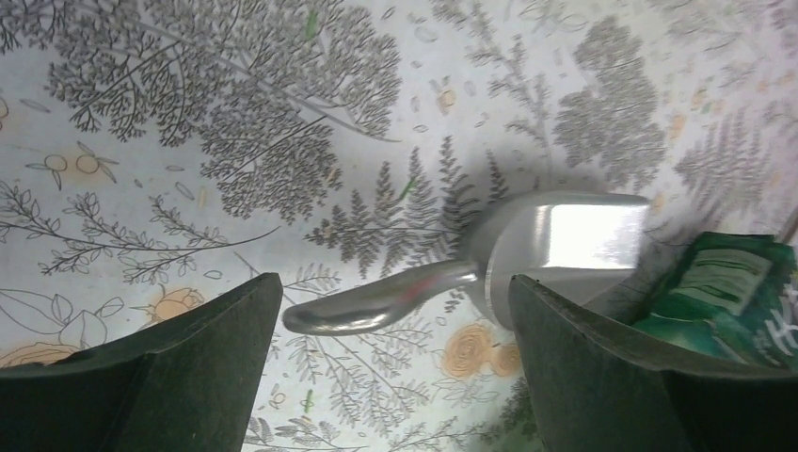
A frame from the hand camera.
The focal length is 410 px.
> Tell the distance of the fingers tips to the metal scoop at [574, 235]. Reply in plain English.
The Euclidean distance from the gripper fingertips to the metal scoop at [574, 235] is 13.8 centimeters.
